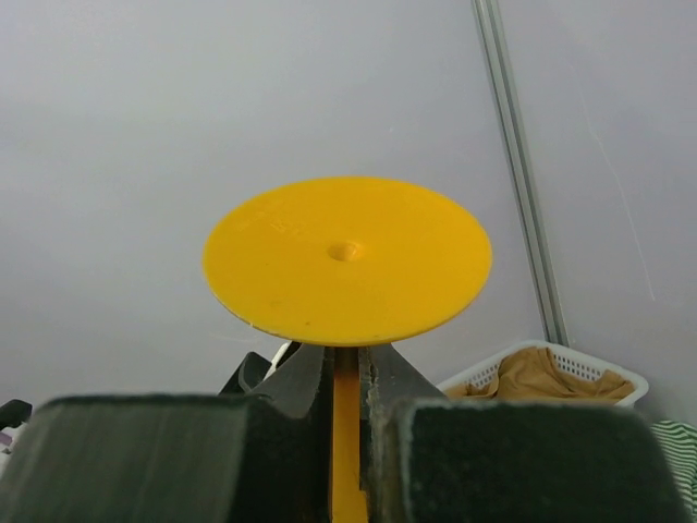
What's farther from the viewpoint: the spot at pixel [663, 378] or the spot at pixel [576, 324]?
Answer:
The spot at pixel [576, 324]
Report the depth value at the spot at pixel [167, 31].
Answer:
About 0.644 metres
Which is farther from the spot the photo was taken from, the spot at pixel [528, 303] or the spot at pixel [615, 78]?
Answer:
The spot at pixel [528, 303]
